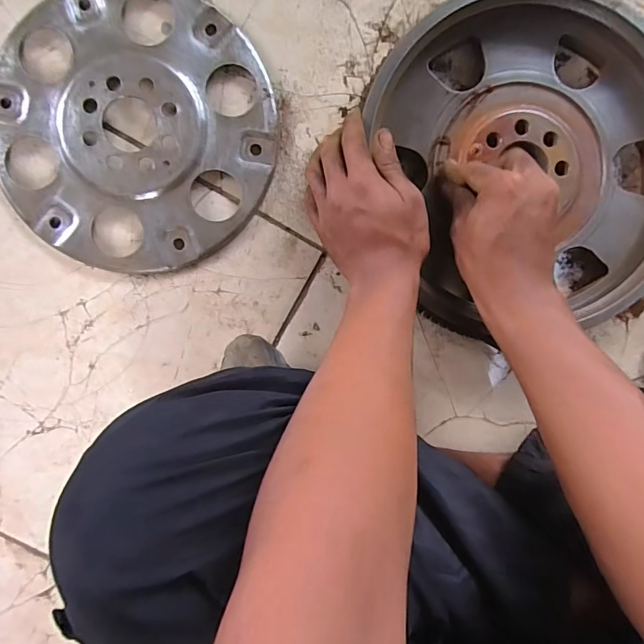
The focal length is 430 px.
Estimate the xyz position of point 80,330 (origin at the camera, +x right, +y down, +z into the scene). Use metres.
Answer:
(-0.236, 0.008, 0.434)

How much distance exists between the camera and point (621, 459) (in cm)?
25.7

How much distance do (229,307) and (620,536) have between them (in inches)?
13.91

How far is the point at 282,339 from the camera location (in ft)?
1.44

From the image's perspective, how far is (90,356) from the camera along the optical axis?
1.433 feet

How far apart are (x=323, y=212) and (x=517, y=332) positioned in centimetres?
18.6

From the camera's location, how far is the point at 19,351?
435 mm

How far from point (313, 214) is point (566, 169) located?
244 mm

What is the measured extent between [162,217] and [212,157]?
0.238 feet

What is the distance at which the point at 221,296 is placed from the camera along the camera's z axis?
433 mm

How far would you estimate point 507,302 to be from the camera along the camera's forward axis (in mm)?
316

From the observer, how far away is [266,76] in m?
0.41

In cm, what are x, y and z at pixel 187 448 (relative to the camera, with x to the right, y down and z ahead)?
(-7.2, 6.8, 23.7)

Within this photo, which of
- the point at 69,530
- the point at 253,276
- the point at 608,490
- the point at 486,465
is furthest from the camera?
the point at 253,276

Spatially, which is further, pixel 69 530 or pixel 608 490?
pixel 608 490

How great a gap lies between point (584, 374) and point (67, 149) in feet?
1.53

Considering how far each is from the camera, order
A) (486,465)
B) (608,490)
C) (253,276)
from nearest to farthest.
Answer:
(608,490), (486,465), (253,276)

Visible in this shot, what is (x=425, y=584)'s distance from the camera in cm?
28.2

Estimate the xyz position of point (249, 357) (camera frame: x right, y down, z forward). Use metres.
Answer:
(-0.057, 0.028, 0.345)

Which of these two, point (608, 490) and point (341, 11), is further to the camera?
point (341, 11)

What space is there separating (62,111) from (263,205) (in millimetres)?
196

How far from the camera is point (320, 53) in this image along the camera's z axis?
1.346ft

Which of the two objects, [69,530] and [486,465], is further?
[486,465]
